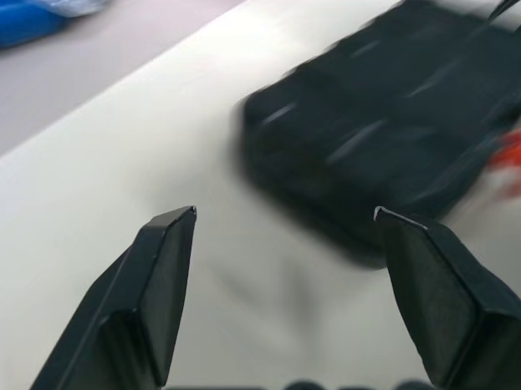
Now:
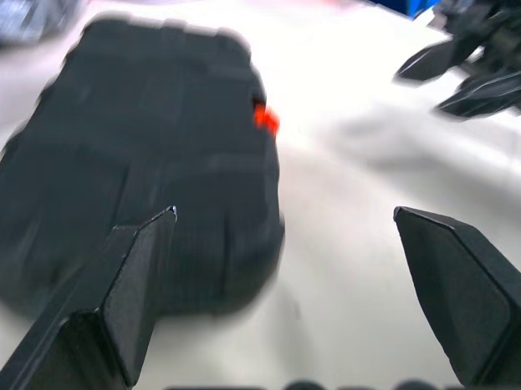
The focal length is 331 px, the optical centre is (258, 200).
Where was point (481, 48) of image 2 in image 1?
out of view
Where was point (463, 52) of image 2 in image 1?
out of view
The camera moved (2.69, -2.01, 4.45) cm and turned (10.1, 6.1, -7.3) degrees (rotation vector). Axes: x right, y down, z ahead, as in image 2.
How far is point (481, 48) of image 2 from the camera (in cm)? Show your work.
Match in image 1: out of view, so can't triangulate
Depth ≈ 24.5 cm
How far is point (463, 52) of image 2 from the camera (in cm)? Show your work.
Match in image 1: out of view, so can't triangulate
Depth ≈ 24.2 cm
